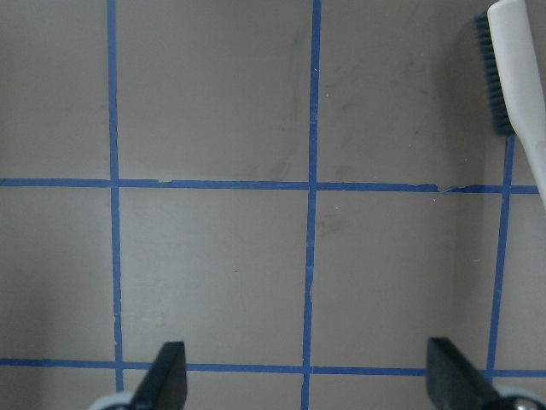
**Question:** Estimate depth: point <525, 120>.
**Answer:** 0.421 metres

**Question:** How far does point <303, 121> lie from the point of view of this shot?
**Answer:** 0.478 metres

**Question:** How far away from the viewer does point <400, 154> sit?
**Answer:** 0.482 metres

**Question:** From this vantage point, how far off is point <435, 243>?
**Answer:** 0.494 metres

